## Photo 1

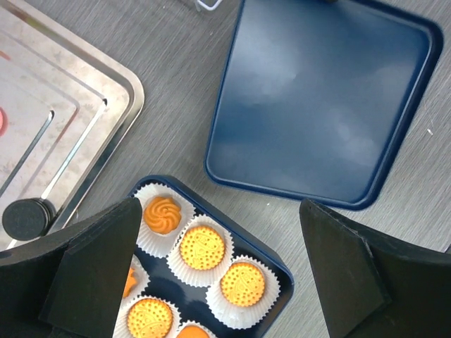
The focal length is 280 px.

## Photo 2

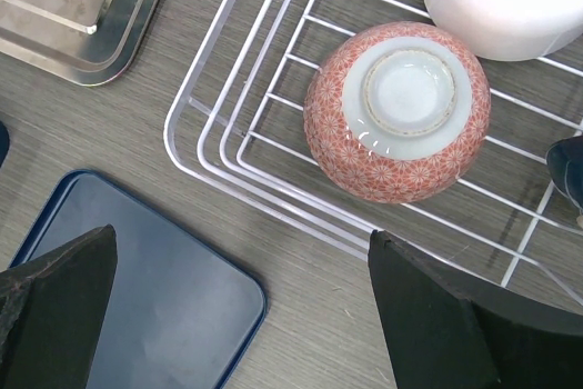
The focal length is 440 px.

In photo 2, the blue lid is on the left.
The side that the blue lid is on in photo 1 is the right.
